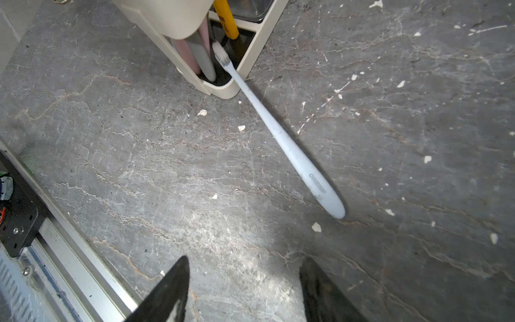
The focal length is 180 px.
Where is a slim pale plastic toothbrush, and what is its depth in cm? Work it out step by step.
Location: (315, 181)
Edges: (213, 42), (342, 217)
Apparent size = √((342 − 213)² + (217 − 42)²) = 217 px
Actual size ≈ 19.0 cm
Depth = focal length × actual size / apparent size = 180 × 19.0 / 217 = 15.8 cm
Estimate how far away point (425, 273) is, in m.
0.13
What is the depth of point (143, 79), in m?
0.24
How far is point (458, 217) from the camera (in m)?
0.13
